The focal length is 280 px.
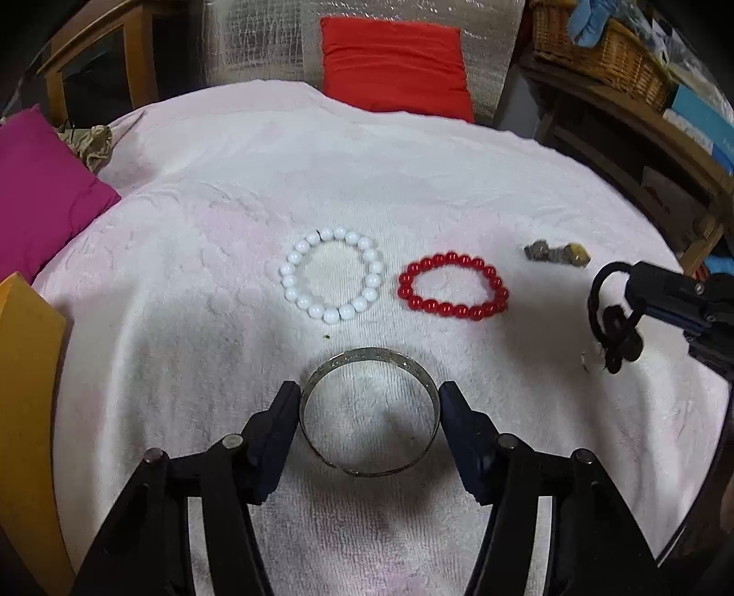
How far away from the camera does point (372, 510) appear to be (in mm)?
93

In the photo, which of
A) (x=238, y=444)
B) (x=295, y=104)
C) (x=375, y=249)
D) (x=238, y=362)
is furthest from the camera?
(x=295, y=104)

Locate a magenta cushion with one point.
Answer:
(46, 193)

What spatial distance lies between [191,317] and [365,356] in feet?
0.332

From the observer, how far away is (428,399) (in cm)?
12.7

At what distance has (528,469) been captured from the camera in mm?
58

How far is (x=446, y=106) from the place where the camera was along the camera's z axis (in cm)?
53.8

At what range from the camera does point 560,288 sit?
0.564 feet

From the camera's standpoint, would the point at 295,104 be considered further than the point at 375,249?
Yes

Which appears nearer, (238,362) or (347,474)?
(347,474)

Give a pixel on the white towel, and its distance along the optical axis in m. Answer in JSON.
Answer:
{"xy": [229, 205], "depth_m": 0.201}

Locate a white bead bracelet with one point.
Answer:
[331,275]

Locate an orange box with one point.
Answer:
[27, 389]

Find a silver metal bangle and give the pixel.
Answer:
(368, 366)

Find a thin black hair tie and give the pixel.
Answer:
(612,315)

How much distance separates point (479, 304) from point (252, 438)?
0.139 meters

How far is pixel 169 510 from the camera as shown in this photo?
4.6 centimetres

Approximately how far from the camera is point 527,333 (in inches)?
5.84

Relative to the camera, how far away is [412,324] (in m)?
0.151

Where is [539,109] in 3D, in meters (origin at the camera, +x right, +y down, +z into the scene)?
(0.654, -0.776, 0.702)

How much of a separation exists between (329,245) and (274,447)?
0.439ft

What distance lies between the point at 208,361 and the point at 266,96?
43.8cm

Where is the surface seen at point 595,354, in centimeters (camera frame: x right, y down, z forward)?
(15.2, 2.6, 14.1)
